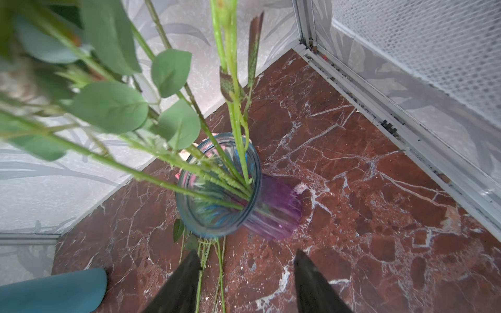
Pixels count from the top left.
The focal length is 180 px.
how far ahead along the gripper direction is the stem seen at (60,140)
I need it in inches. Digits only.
1.9
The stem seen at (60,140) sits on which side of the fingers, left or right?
left
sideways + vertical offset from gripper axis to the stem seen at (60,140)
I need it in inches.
4.8 to the left / 1.7 up
